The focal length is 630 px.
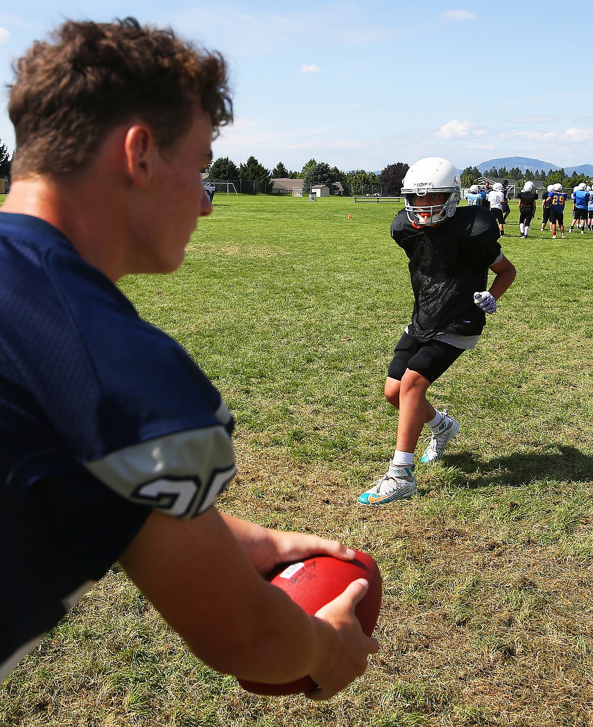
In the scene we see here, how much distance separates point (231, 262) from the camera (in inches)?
562

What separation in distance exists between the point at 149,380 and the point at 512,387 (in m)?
6.05

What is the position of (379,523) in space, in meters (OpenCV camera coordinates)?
(0.53, 1.03, 4.04)

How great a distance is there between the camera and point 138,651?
9.69 ft

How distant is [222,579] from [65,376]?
16.0 inches

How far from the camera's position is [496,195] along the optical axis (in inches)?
821

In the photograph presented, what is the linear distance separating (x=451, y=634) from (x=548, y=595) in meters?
0.66

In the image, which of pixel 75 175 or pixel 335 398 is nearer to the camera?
pixel 75 175

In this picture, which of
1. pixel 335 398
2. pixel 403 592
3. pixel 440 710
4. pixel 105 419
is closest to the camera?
pixel 105 419

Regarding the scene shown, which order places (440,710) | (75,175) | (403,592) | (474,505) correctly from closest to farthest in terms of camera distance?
(75,175)
(440,710)
(403,592)
(474,505)

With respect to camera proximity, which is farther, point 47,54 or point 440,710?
point 440,710

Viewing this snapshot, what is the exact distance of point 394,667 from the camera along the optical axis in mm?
2910

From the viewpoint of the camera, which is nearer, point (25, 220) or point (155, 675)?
point (25, 220)

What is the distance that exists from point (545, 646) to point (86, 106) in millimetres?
3092

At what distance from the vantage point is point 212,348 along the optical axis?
756cm

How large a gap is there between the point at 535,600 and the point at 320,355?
431cm

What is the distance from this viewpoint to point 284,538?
1771 mm

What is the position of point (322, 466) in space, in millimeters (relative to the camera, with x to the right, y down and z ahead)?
(192, 772, 4730)

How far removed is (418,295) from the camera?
4613 mm

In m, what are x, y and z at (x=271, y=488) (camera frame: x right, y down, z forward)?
(-0.17, 0.87, 4.39)

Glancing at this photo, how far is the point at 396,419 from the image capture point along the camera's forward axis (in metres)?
5.59

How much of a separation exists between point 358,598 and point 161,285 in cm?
1036

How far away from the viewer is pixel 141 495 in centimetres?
91
